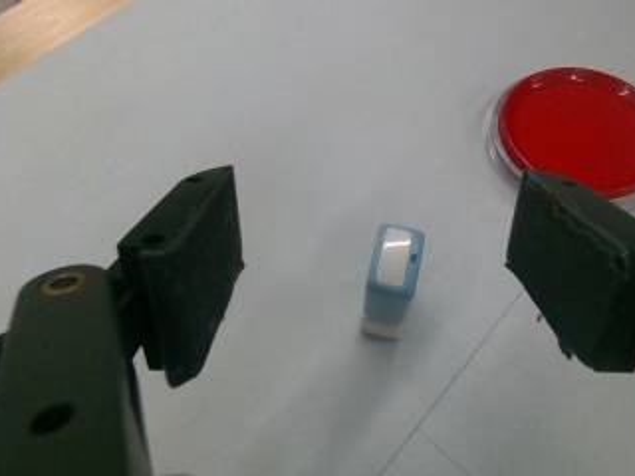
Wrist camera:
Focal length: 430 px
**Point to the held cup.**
no held cup visible

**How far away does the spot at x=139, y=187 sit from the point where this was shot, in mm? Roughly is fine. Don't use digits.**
two hundred twenty millimetres

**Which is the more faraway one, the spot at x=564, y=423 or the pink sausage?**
not in frame

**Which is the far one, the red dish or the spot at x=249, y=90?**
the spot at x=249, y=90

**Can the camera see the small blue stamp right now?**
yes

